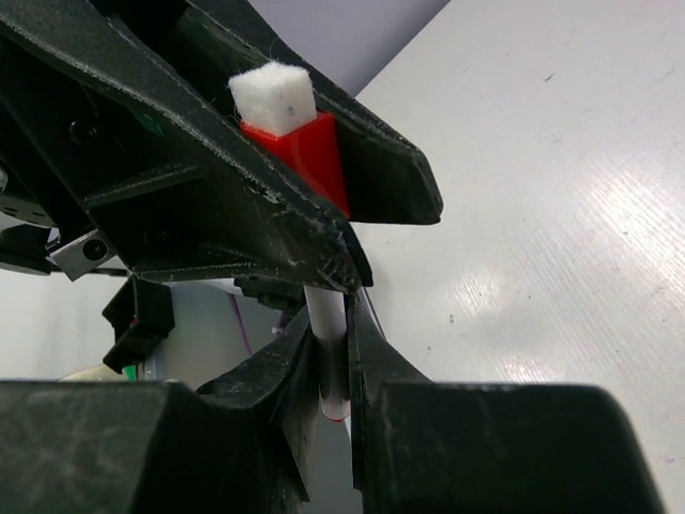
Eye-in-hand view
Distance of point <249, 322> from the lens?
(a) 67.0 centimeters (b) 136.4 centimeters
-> a
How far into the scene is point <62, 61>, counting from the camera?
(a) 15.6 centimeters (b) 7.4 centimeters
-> b
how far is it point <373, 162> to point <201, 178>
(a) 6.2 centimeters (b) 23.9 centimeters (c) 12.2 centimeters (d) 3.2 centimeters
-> d
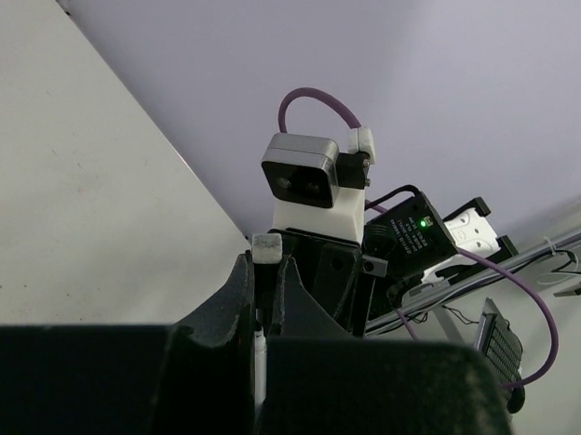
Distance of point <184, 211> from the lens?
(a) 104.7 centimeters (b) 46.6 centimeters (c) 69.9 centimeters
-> c
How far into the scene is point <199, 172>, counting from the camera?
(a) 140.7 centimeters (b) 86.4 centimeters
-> b
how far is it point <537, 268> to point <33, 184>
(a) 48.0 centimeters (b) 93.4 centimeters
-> b
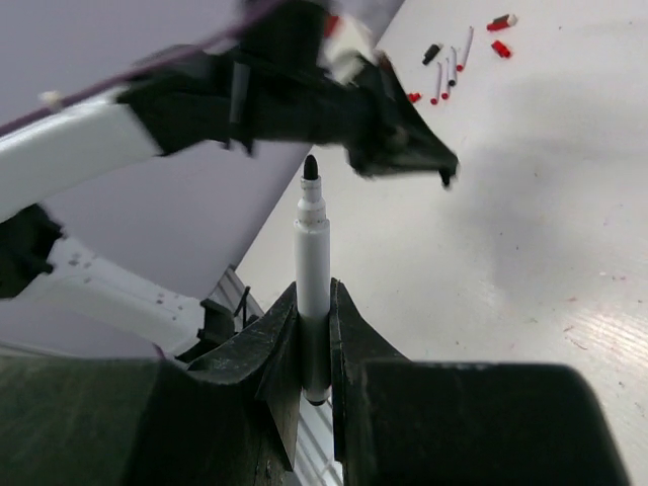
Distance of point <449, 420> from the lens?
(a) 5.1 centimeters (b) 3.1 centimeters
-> b
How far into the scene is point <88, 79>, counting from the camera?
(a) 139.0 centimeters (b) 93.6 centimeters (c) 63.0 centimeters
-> c
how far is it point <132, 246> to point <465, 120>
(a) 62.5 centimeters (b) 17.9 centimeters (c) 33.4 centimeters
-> a
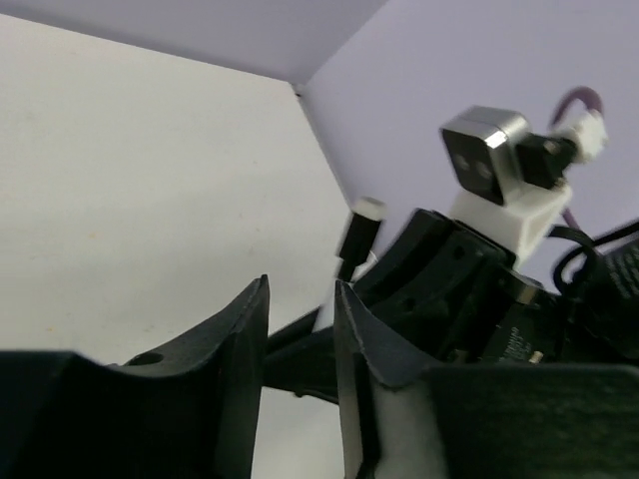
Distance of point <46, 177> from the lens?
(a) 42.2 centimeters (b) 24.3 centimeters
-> a
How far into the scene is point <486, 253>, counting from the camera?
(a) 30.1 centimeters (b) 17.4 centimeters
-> b
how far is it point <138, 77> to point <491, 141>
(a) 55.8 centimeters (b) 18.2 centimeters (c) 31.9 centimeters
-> a
